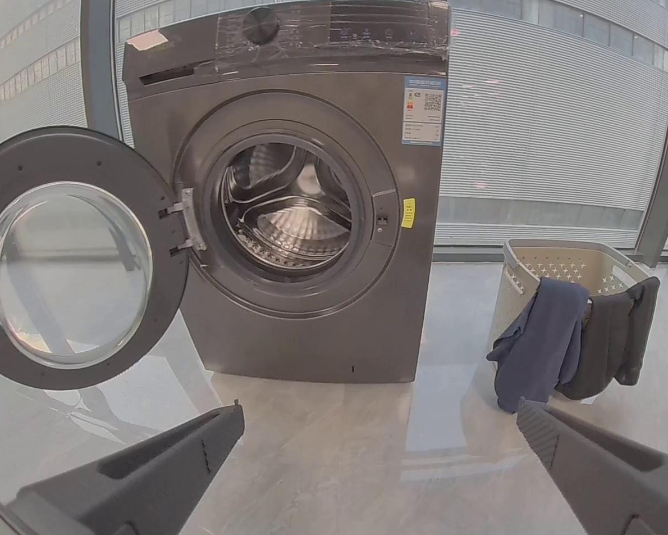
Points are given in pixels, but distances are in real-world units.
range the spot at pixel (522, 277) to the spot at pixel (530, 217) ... 92.7 cm
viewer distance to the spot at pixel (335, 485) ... 52.4 cm
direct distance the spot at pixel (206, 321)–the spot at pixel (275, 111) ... 50.8 cm
